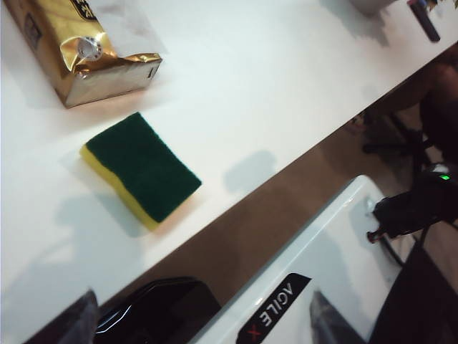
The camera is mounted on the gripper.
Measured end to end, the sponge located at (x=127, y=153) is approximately 101 mm.
